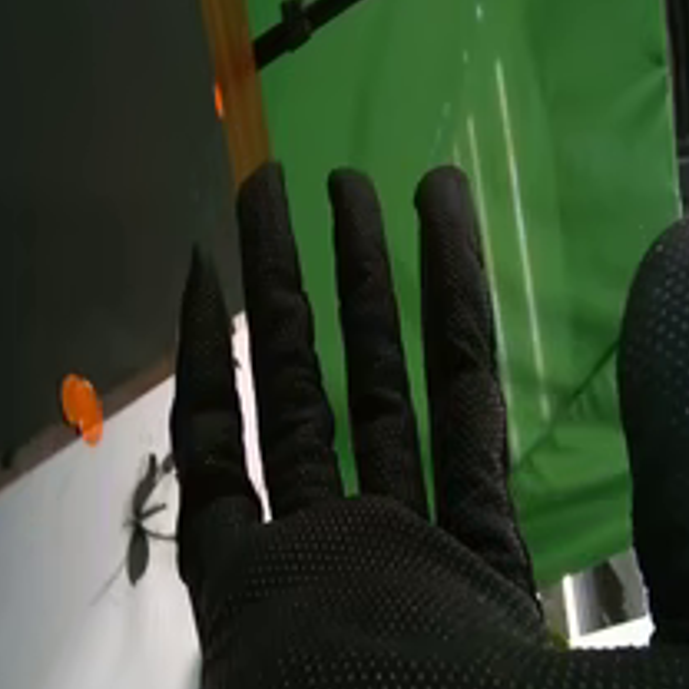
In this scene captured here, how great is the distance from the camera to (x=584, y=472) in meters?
1.251

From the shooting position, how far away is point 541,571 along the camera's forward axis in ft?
4.247

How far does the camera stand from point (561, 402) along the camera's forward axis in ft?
4.124

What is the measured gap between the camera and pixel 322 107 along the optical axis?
130.9 centimetres

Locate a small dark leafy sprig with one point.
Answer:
(140,525)

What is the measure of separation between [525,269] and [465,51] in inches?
18.20

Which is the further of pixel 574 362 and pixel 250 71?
pixel 574 362

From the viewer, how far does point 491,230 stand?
1281mm

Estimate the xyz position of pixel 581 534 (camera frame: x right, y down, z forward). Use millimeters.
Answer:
(813, 368, 1262)

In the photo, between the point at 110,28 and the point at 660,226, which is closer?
the point at 110,28

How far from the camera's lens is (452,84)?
4.129 ft

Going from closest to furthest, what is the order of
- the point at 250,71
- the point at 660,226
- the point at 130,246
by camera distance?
1. the point at 130,246
2. the point at 250,71
3. the point at 660,226

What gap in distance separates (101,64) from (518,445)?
4.398ft

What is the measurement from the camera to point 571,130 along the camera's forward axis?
1.217 m

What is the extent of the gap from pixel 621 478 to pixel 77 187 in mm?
1519

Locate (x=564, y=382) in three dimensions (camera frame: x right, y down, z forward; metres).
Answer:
(0.750, 0.073, 1.253)

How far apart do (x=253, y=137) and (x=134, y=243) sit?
232 mm

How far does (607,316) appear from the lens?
1.216 m
